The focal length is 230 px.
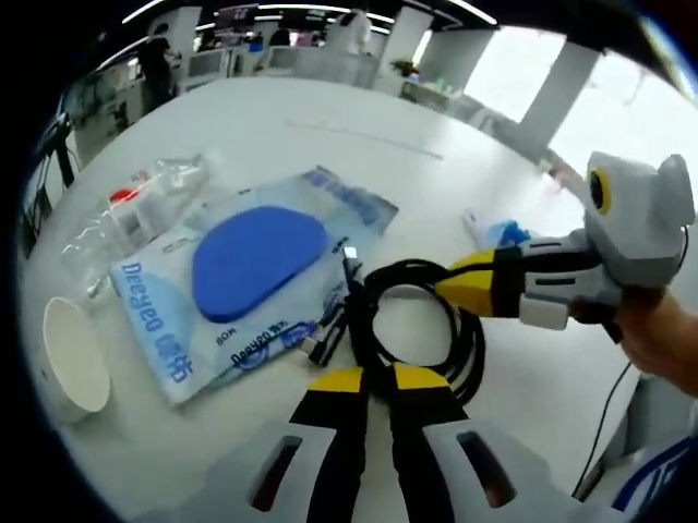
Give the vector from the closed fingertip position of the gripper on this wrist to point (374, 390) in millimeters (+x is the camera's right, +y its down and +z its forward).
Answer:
(4, 23, 3)

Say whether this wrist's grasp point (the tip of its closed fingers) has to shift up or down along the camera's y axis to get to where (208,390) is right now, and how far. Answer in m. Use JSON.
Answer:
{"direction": "down", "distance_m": 0.019}

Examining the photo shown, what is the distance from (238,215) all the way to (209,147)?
18.3 centimetres

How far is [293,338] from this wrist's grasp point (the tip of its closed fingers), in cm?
4.4

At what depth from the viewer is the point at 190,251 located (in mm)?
128

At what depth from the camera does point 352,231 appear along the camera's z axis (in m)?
0.185

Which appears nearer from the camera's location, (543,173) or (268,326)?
(268,326)

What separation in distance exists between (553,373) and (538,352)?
1.39 inches

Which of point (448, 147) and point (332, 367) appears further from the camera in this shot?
point (448, 147)

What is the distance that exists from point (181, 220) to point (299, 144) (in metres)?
0.203

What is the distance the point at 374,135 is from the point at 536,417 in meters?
0.462

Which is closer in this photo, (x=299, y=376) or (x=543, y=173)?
(x=299, y=376)

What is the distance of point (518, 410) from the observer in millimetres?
140

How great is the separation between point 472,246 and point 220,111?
1.686 ft

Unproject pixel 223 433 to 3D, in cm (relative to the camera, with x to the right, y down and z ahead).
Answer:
(-8.2, 9.1, 8.4)

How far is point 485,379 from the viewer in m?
0.152

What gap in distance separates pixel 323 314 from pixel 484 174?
466 millimetres

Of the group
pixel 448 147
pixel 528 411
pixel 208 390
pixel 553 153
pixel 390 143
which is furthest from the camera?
pixel 553 153

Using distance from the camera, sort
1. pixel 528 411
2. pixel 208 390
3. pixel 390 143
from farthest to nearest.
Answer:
pixel 390 143
pixel 528 411
pixel 208 390

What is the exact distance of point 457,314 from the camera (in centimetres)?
17.7

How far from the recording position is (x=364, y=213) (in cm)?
19.3

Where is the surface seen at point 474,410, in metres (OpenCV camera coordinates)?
(0.075, 0.103, 0.134)

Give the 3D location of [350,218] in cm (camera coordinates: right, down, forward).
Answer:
(-1.8, -4.2, 19.0)

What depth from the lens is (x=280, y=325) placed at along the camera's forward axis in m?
0.127

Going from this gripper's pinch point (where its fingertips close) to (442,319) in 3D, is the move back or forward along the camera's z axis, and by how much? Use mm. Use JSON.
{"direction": "forward", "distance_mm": 49}

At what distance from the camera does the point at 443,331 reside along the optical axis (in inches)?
6.59

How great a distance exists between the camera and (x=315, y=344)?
12.0 centimetres
